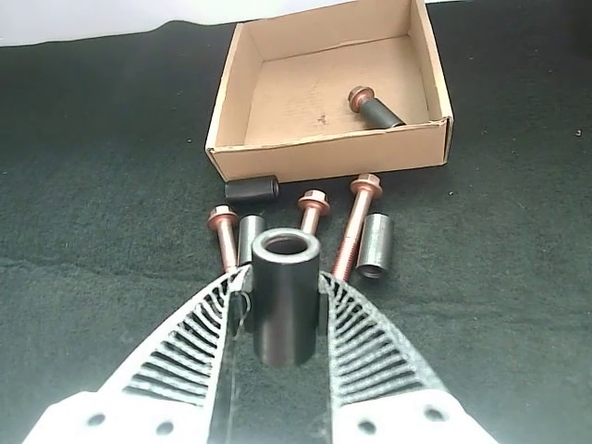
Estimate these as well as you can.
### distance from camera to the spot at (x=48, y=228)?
about 35.0 cm

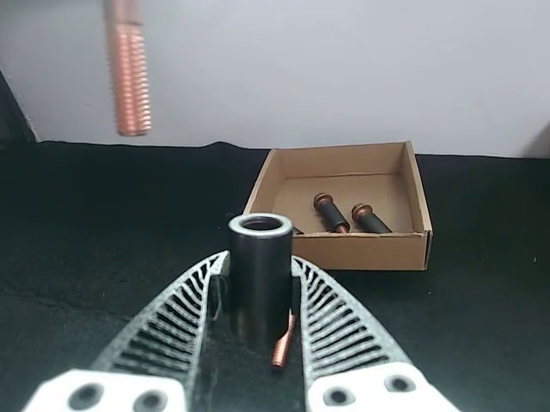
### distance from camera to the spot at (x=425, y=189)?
about 42.5 cm

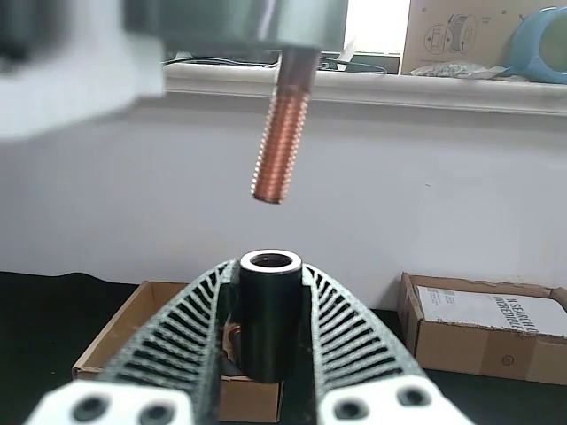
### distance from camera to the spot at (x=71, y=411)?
about 7.1 cm

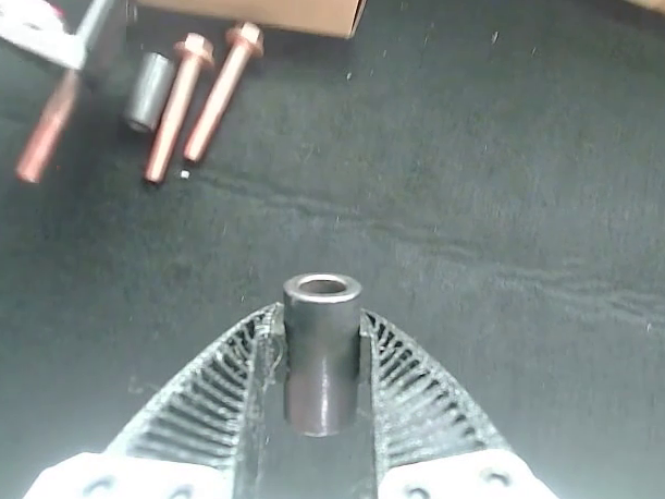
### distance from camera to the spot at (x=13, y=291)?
about 23.7 cm

